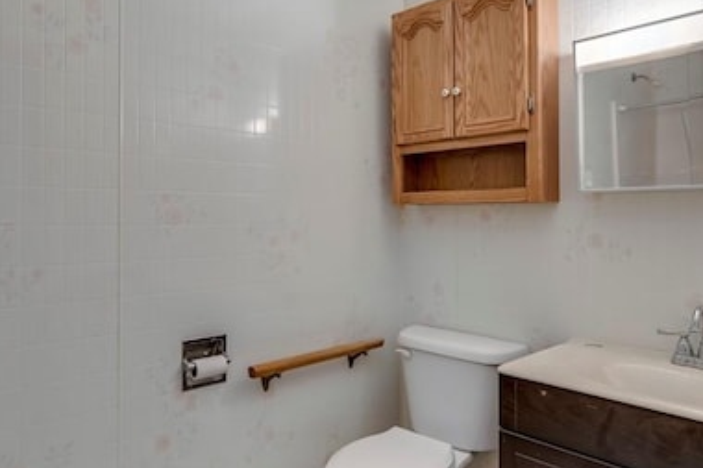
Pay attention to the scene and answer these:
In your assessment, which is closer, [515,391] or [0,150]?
[0,150]

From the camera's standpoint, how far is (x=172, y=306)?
5.64 ft

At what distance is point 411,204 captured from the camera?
233 cm

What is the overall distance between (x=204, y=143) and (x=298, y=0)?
0.68 meters

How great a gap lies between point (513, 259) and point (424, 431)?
27.5 inches

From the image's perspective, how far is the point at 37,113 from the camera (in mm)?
1437

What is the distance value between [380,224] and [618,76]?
3.27 feet

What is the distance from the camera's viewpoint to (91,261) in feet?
5.05

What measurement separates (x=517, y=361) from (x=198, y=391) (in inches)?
38.1

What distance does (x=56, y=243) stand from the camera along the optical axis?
1.47m

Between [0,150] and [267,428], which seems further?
[267,428]

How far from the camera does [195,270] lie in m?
1.77

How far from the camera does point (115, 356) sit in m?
1.59

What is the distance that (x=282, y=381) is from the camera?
2.03 meters

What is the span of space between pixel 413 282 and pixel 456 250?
25 cm

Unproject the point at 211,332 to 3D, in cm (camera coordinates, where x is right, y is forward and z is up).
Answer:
(-45, 182, -31)

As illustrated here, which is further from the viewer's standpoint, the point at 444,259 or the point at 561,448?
the point at 444,259

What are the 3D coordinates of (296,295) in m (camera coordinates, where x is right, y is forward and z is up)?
(-0.20, 2.07, -0.22)

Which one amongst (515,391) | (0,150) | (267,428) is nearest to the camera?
(0,150)

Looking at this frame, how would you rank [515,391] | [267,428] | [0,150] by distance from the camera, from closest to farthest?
[0,150], [515,391], [267,428]

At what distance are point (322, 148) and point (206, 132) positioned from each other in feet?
1.66

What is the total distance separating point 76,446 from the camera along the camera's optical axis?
1514mm

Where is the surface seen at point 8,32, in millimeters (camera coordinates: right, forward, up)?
(-862, 1383, 506)
